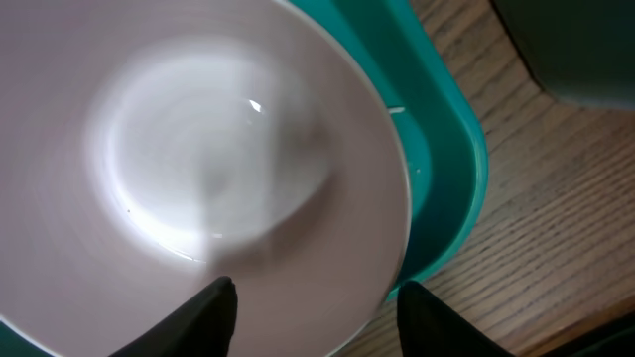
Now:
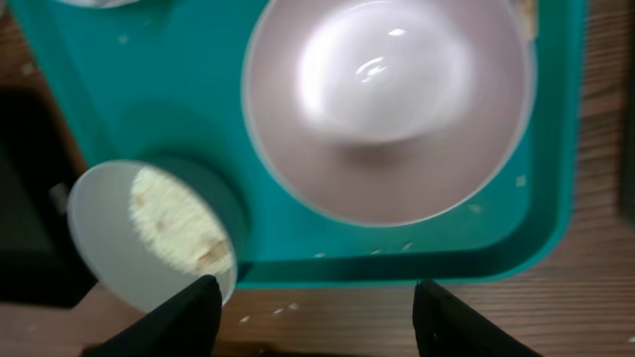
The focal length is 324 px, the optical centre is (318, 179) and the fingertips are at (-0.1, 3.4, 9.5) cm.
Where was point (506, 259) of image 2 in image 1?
[442, 236]
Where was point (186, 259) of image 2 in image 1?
out of view
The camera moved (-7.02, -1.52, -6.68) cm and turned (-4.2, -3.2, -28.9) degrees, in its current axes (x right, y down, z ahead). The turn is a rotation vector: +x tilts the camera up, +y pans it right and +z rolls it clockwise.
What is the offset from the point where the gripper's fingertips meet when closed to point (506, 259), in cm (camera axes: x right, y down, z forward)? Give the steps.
Same point in image 1: (442, 236)
Lens distortion: small
With the camera's turn undone = (442, 236) rotated by (4.2, 3.2, 28.9) degrees = (422, 271)
Parallax in x = 422 − 506 = -84 px
Pixels from centre = 422 − 318 = 104 px
Depth = (focal length × move right − pixels from centre × move ahead) / parallax = (324 × (-7.02) − 104 × (-6.68)) / (-84) = (-2274.48 − (-694.72)) / (-84) = -1579.76 / (-84) = 18.8 cm
Right of the camera = (x − centre x) × depth / focal length = (506 − 318) × 18.8 / 324 = 10.9 cm
Down from the camera = (y − centre y) × depth / focal length = (259 − 179) × 18.8 / 324 = 4.6 cm
Offset = (right, down, depth) − fingertips = (10.9, 4.6, 18.8) − (-0.1, 3.4, 9.5) = (11.0, 1.2, 9.3) cm
Between the fingers? no
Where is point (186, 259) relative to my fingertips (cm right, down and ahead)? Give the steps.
Same point in image 1: out of view, so can't triangulate
Depth ≈ 24.8 cm
Right of the camera = (x − centre x) × depth / focal length = (186 − 318) × 24.8 / 324 = -10.1 cm
Down from the camera = (y − centre y) × depth / focal length = (259 − 179) × 24.8 / 324 = 6.1 cm
Offset = (right, down, depth) − fingertips = (-10.1, 6.1, 24.8) − (-0.1, 3.4, 9.5) = (-10.0, 2.7, 15.3) cm
Between the fingers? no
